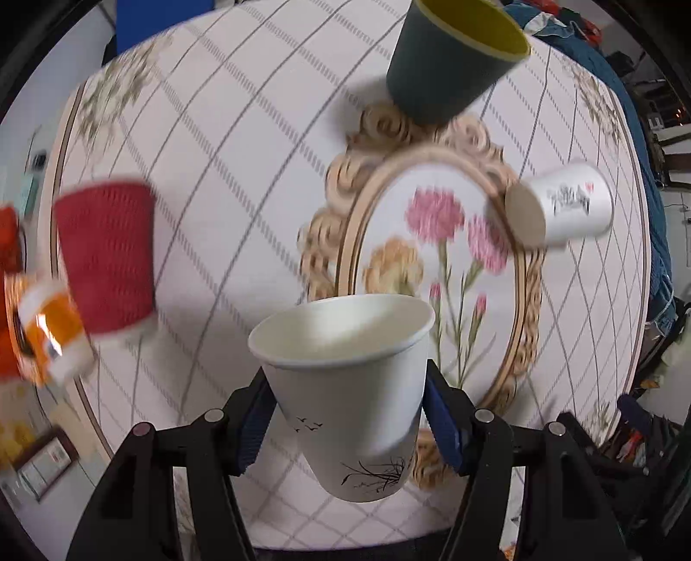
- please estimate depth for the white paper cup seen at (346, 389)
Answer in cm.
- ~7.3cm
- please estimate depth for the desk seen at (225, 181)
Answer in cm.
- ~19.6cm
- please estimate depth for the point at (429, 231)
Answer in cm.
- ~21.3cm
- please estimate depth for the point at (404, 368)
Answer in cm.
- ~7.8cm
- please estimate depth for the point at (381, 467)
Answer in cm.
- ~9.0cm
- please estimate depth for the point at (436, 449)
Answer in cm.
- ~24.5cm
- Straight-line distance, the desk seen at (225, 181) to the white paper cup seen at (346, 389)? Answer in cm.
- ~20.2cm
